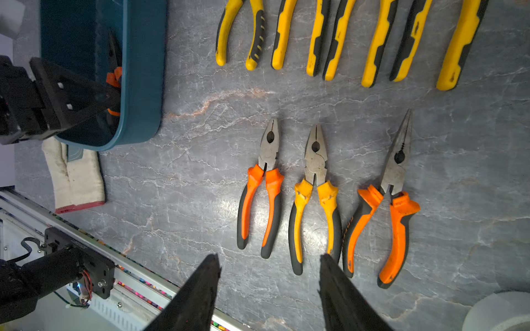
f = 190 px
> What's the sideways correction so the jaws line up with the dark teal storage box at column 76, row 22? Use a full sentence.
With respect to the gripper tips, the lateral displacement of the dark teal storage box at column 76, row 22 is 27.3 centimeters to the left.
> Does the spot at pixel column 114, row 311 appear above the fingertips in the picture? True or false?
False.
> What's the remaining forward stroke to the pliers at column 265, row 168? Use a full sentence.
Moving straight along its axis, the tool tip reaches the level of the pliers at column 265, row 168 after 13.3 centimeters.
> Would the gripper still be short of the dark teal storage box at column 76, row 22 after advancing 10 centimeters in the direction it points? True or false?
true
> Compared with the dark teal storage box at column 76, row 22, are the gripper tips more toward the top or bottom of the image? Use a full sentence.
The gripper tips are nearer the bottom of the image than the dark teal storage box at column 76, row 22.
